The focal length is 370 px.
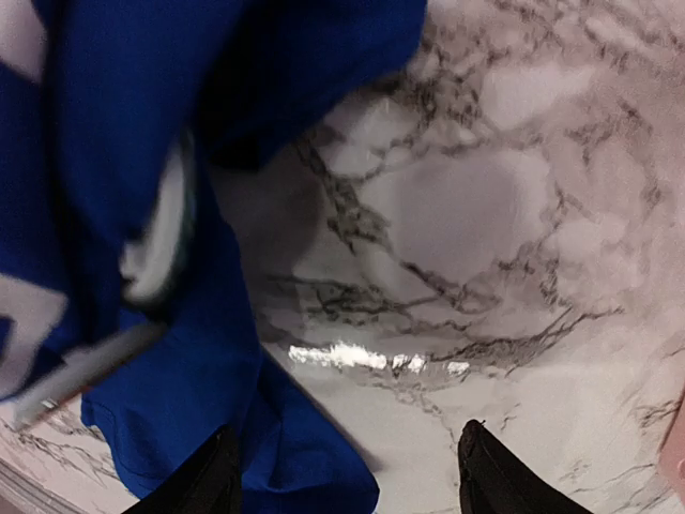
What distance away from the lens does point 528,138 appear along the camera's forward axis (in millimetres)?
95

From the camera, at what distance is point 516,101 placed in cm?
9.3

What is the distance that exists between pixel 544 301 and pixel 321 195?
3.12 inches

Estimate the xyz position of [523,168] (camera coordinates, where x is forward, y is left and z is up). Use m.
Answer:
(0.097, -0.053, 0.026)

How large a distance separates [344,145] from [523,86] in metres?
0.06

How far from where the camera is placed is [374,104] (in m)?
0.10

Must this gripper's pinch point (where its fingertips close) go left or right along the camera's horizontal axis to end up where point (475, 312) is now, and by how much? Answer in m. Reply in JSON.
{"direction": "right", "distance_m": 0.041}

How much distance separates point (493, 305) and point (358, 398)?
57 mm

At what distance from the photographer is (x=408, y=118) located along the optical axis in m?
0.10

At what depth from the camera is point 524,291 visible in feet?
0.35

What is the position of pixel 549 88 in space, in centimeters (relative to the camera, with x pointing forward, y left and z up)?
(9.0, -6.2, 5.0)

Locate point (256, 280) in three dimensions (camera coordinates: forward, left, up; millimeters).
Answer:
(116, 28, -8)

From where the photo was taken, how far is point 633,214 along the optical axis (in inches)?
3.74

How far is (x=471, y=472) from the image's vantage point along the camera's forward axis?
8.0 centimetres

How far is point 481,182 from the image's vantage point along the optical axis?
100 mm

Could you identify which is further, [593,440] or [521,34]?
[593,440]

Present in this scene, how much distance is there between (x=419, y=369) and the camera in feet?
0.39

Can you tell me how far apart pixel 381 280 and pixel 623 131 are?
9.4 centimetres

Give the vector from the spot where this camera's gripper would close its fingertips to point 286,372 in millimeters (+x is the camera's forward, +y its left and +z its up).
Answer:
(31, 22, 11)

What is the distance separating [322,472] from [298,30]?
0.513ft

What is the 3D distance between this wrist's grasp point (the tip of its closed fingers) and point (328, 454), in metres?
0.05

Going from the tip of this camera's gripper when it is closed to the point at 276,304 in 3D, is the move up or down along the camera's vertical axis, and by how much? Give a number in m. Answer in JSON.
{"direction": "up", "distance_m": 0.037}

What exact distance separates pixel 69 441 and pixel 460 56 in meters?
0.28

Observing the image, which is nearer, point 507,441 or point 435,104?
point 435,104
